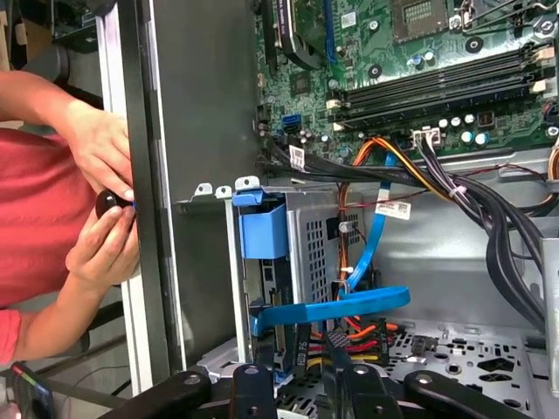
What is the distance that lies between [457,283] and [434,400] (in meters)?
0.219

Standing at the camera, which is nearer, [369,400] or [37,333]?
[369,400]

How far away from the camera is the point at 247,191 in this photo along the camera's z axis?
20.6 centimetres

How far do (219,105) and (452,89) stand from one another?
0.187m

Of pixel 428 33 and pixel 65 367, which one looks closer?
pixel 428 33

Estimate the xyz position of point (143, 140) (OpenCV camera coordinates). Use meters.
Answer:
(-0.086, -0.047, 0.223)

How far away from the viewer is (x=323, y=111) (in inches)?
12.69

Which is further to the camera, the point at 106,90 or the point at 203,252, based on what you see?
the point at 106,90

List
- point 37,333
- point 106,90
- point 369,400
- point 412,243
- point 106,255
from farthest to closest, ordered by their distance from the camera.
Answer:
1. point 37,333
2. point 106,90
3. point 106,255
4. point 412,243
5. point 369,400

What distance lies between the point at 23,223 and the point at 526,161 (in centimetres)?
74.1

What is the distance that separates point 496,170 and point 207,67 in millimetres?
243

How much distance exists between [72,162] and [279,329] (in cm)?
68.0

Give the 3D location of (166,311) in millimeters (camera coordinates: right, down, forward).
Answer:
(-72, 64, 225)

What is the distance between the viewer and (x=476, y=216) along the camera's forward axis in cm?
21.4

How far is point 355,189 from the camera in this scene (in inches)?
11.30

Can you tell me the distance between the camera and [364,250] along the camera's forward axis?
0.860 feet

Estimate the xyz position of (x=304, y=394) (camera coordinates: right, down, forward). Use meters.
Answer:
(0.016, 0.110, 0.210)

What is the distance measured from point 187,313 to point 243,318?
0.044m

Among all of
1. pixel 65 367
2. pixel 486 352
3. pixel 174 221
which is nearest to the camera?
pixel 174 221

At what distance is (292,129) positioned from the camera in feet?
1.094

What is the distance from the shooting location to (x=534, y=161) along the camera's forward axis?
0.250m

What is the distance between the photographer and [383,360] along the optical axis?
0.176 meters

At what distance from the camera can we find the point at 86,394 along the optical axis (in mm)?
809
